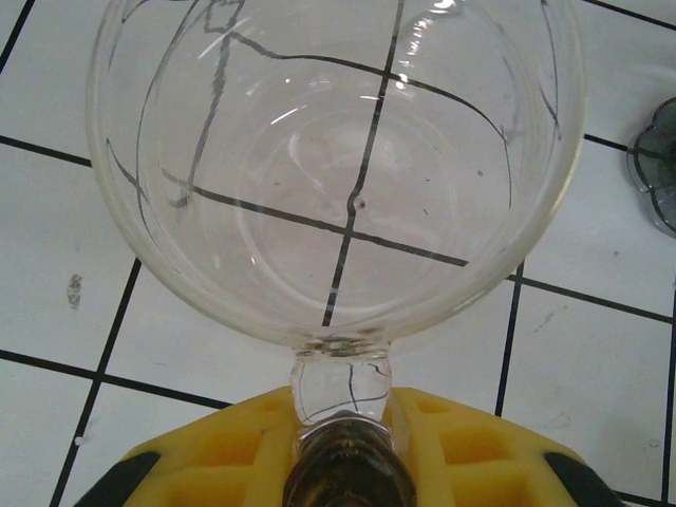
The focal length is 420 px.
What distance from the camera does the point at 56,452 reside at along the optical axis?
189mm

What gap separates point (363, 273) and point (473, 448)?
152 mm

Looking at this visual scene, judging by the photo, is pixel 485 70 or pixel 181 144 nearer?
pixel 181 144

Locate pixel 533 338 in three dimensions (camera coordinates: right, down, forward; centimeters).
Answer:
(10.9, 4.5, 22.9)

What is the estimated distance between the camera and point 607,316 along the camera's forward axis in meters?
0.24

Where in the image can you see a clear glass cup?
(338, 158)

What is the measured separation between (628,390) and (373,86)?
0.722 feet

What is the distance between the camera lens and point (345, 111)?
0.738ft

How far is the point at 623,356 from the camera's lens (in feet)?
0.77

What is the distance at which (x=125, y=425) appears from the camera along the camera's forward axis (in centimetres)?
19.4

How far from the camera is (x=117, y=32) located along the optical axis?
0.697ft

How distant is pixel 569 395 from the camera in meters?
0.23

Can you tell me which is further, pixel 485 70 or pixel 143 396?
pixel 485 70

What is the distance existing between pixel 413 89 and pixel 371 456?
0.21 m

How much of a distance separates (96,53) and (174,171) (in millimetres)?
76

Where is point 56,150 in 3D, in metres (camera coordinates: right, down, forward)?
(-0.144, -0.054, 0.213)

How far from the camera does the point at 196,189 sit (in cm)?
21.2
